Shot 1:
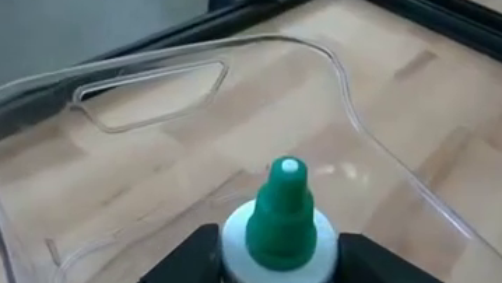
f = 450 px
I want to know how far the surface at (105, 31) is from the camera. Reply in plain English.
As far as I can tell, the surface at (105, 31) is 202.2 centimeters from the camera.
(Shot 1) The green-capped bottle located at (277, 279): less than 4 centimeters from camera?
No
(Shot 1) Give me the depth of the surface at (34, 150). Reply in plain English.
The camera is separated from the surface at (34, 150) by 29.8 centimeters.
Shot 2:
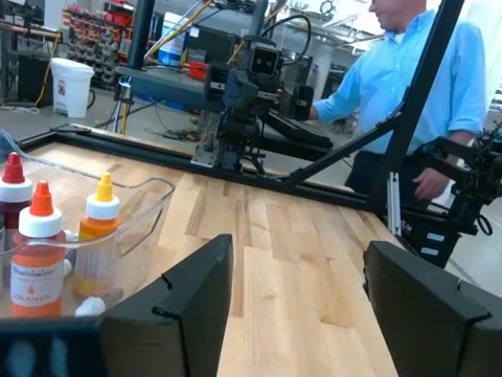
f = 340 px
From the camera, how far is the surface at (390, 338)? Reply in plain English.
Looking through the camera, the surface at (390, 338) is about 8.6 centimeters away.
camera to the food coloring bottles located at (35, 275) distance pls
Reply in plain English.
In camera coordinates, the food coloring bottles located at (35, 275) has a depth of 27.3 centimeters.
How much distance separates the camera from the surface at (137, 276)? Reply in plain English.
The surface at (137, 276) appears at a camera distance of 33.0 centimeters.
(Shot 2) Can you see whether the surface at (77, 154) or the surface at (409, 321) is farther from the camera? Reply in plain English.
Of the surface at (77, 154) and the surface at (409, 321), the more distant from the viewpoint is the surface at (77, 154).
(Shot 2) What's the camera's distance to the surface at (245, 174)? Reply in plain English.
The distance from the camera to the surface at (245, 174) is 63.0 centimeters.
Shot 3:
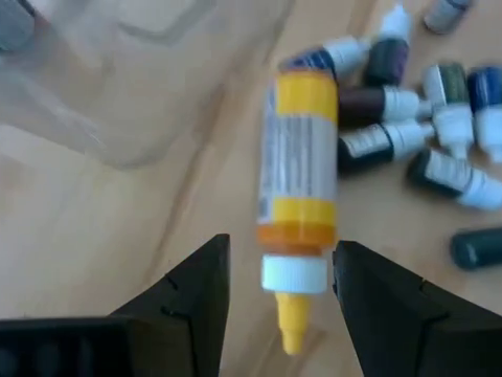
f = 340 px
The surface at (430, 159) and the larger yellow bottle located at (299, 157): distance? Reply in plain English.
The Euclidean distance from the surface at (430, 159) to the larger yellow bottle located at (299, 157) measures 6.4 centimeters.
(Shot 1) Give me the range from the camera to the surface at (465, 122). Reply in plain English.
From where the picture was taken, the surface at (465, 122) is about 39.4 centimeters away.
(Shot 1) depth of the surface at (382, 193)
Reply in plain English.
The estimated depth of the surface at (382, 193) from the camera is 31.6 centimeters.
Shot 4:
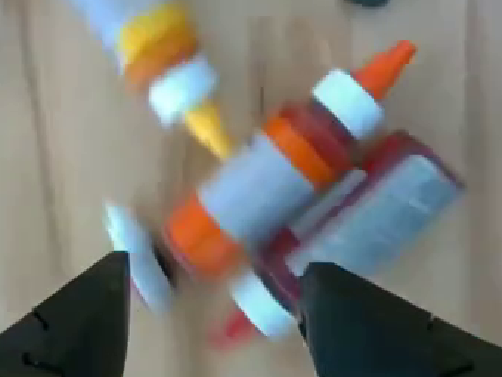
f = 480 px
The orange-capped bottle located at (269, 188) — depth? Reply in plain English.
The distance between the lens and the orange-capped bottle located at (269, 188) is 18.6 centimeters.
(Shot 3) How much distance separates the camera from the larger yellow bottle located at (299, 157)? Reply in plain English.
The larger yellow bottle located at (299, 157) lies at roughly 14.1 centimeters from the camera.
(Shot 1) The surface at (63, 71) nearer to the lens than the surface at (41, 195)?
No
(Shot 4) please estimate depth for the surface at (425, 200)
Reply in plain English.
The surface at (425, 200) sits 18.8 centimeters from the camera.
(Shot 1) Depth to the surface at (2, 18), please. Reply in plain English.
The range from the camera to the surface at (2, 18) is 199.3 centimeters.
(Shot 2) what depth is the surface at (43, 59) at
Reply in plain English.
Seen from the camera, the surface at (43, 59) lies at a depth of 305.5 centimeters.
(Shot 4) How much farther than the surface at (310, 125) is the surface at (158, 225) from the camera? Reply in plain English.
The distance from the camera to the surface at (158, 225) minus the distance to the surface at (310, 125) comes out to 3.5 centimeters.
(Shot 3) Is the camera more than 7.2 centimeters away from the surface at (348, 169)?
Yes
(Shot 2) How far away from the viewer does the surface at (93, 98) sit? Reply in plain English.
The estimated depth of the surface at (93, 98) from the camera is 336.0 centimeters.
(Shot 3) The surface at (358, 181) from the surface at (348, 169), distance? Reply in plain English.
The surface at (358, 181) and the surface at (348, 169) are 1.4 centimeters apart.
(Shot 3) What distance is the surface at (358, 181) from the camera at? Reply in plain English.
The camera is separated from the surface at (358, 181) by 17.1 centimeters.
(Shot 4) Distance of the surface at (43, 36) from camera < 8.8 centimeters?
No
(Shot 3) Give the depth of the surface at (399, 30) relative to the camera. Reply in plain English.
The surface at (399, 30) sits 16.9 centimeters from the camera.
